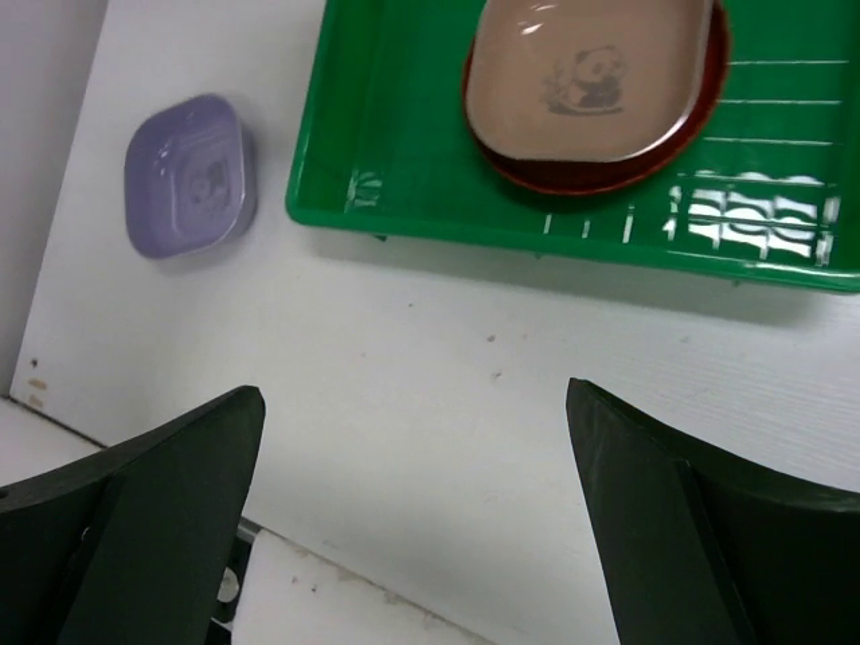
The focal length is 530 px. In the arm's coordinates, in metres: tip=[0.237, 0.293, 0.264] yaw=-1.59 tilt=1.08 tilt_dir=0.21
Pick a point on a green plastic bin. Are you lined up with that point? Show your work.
Green plastic bin: at (757, 204)
Spot straight below the gripper: (558, 403)
Gap right in the image ≈ 0.130 m
Gap up in the image ≈ 0.121 m
Image right, in the arm's axes = (cos(yaw), sin(yaw)) = (cos(-1.59), sin(-1.59)) = (-0.019, -1.000)
Image up, in the arm's axes = (-sin(yaw), cos(yaw)) = (1.000, -0.019)
Move = gap right × image right + gap up × image up = 0.130 × (-0.019, -1.000) + 0.121 × (1.000, -0.019) = (0.119, -0.132) m
New position = tip + move = (0.237, 0.293) + (0.119, -0.132) = (0.356, 0.161) m
Distance to move = √(0.119² + (-0.132)²) = 0.178 m
Lined up (within 0.02 m)? 0.178 ≥ 0.02, so no
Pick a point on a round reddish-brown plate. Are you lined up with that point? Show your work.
Round reddish-brown plate: at (551, 178)
Spot straight below the gripper: (558, 403)
Gap right in the image ≈ 0.008 m
Gap up in the image ≈ 0.148 m
Image right, in the arm's axes = (cos(yaw), sin(yaw)) = (cos(-1.59), sin(-1.59)) = (-0.019, -1.000)
Image up, in the arm's axes = (-sin(yaw), cos(yaw)) = (1.000, -0.019)
Move = gap right × image right + gap up × image up = 0.008 × (-0.019, -1.000) + 0.148 × (1.000, -0.019) = (0.148, -0.011) m
New position = tip + move = (0.237, 0.293) + (0.148, -0.011) = (0.385, 0.282) m
Distance to move = √(0.148² + (-0.011)²) = 0.148 m
Lined up (within 0.02 m)? 0.148 ≥ 0.02, so no
